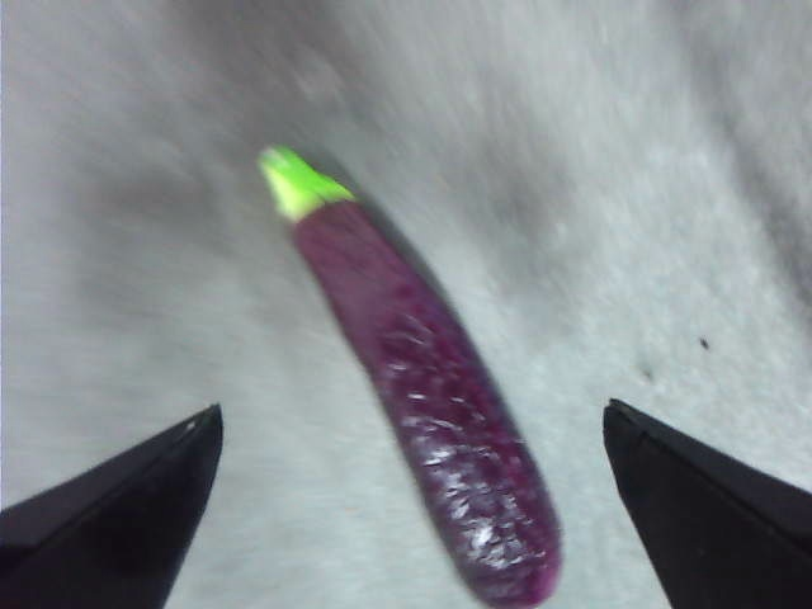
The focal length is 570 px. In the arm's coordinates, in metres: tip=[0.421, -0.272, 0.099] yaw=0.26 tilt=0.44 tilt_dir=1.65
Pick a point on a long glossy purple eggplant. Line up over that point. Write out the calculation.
Long glossy purple eggplant: pixel (470, 459)
Going straight down, the gripper lands at: (402, 403)
Error right in the image ≈ 0.021 m
Error up in the image ≈ -0.018 m
Image right, in the arm's axes = (cos(yaw), sin(yaw)) = (cos(0.26), sin(0.26)) = (0.966, 0.257)
Image up, in the arm's axes = (-sin(yaw), cos(yaw)) = (-0.257, 0.966)
Move = error right × image right + error up × image up = 0.021 × (0.966, 0.257) + (-0.018) × (-0.257, 0.966) = (0.025, -0.012) m
New position = tip + move = (0.421, -0.272) + (0.025, -0.012) = (0.446, -0.284) m
Distance to move = √(0.025² + (-0.012)²) = 0.028 m
Lined up already (within 0.02 m)? 0.028 ≥ 0.02, so no
